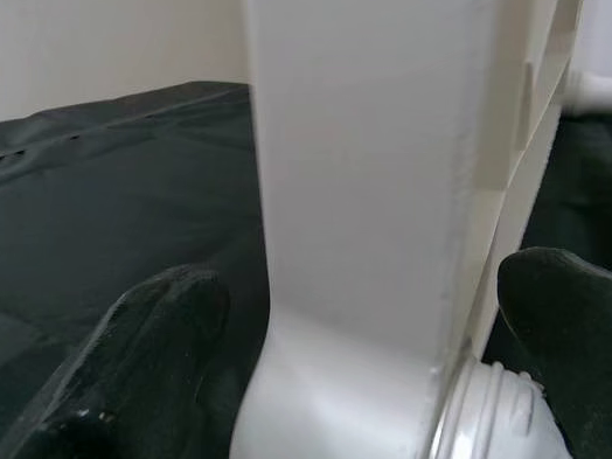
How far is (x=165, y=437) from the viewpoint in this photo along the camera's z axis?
2.80 inches

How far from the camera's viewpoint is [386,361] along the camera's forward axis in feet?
0.270

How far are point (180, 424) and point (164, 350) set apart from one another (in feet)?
0.051

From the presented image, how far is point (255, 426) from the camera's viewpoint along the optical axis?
0.090 m

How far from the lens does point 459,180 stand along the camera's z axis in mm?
68

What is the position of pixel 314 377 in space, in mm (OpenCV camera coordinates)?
(2, 28, 88)

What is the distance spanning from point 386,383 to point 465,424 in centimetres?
1.4

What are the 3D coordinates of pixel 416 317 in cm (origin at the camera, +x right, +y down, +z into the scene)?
(1.8, 1.4, 7.7)

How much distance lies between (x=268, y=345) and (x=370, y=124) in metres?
0.051

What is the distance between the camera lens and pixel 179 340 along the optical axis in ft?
0.253

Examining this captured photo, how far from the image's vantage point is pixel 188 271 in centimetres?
9.1

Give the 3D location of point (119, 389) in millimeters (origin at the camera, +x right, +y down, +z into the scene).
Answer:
(-24, 20, 61)

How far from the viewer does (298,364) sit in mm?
90

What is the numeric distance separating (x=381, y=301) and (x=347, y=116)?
0.031 meters

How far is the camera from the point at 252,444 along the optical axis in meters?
0.089

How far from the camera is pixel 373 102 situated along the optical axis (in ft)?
0.226

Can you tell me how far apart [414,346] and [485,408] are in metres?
0.015
